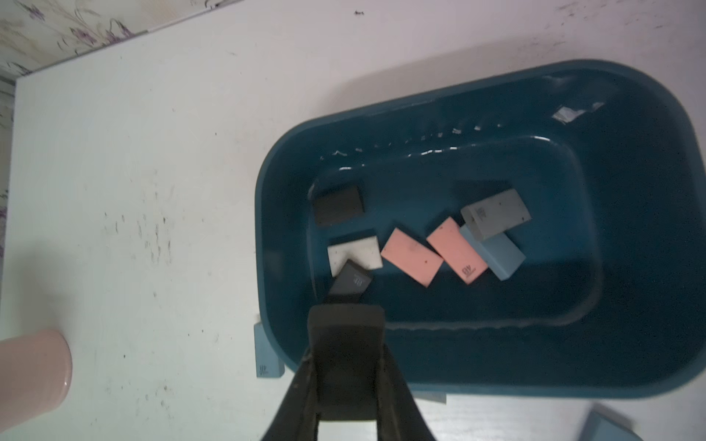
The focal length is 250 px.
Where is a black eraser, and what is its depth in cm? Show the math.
Location: (339, 205)
Endpoints: (314, 214), (361, 199)
Apparent span = √((361 − 314)² + (214 − 199)²) = 49 px
True span ≈ 4.4 cm
Depth = focal length × true span / apparent span = 250 × 4.4 / 49 = 22.4 cm
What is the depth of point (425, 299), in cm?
20.1
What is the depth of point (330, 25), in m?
0.25
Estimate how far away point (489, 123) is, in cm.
18.2
